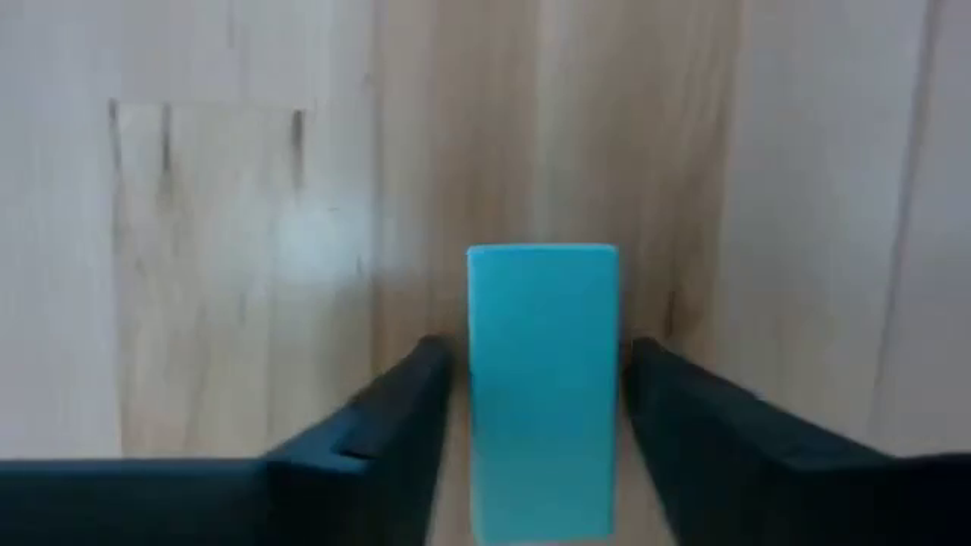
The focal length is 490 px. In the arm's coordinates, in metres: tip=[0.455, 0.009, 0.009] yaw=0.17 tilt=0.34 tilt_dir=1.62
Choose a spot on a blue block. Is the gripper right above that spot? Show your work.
Blue block: at (543, 378)
Spot straight below the gripper: (535, 362)
Error right in the image ≈ -0.001 m
Error up in the image ≈ 0.000 m
Image right, in the arm's axes = (cos(yaw), sin(yaw)) = (cos(0.17), sin(0.17)) = (0.986, 0.169)
Image up, in the arm's axes = (-sin(yaw), cos(yaw)) = (-0.169, 0.986)
Move = error right · image right + error up · image up = -0.001 · (0.986, 0.169) + 0.000 · (-0.169, 0.986) = (-0.001, 0.000) m
Goal = tip + move = (0.455, 0.009) + (-0.001, 0.000) = (0.454, 0.009) m
Distance to move = √((-0.001)² + 0.000²) = 0.001 m
Lined up (within 0.02 m)? 0.001 < 0.02, so yes
